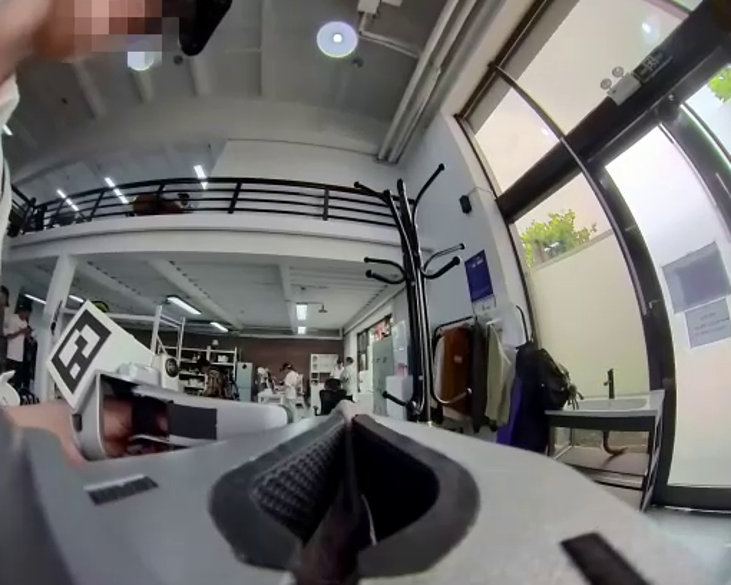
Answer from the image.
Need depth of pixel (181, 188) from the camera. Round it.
252 centimeters
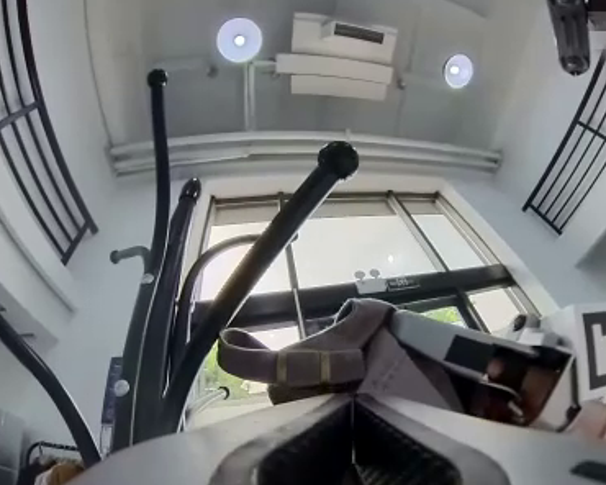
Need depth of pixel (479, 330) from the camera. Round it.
188 centimeters
